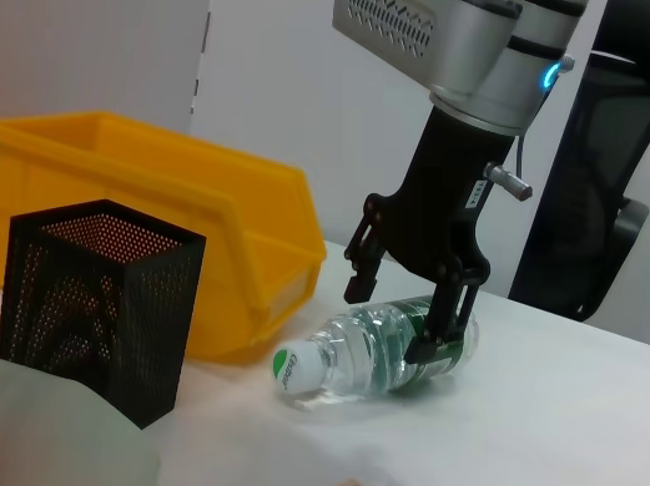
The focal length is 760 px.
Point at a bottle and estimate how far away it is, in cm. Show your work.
Location: (352, 358)
Opposite edges: (369, 306), (381, 393)
Size in pixels = √((381 − 369)² + (393 − 306)²) = 88 px
Real size ≈ 5.6 cm
Depth = focal length × real size / size in pixels = 760 × 5.6 / 88 = 48.4 cm
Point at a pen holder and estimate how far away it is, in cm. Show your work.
Location: (102, 274)
Opposite edges: (4, 290), (189, 327)
Size in pixels = √((189 − 4)² + (327 − 290)²) = 189 px
Real size ≈ 9.7 cm
Depth = focal length × real size / size in pixels = 760 × 9.7 / 189 = 39.0 cm
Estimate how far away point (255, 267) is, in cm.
47.7
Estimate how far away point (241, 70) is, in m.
0.854
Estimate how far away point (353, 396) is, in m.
0.487
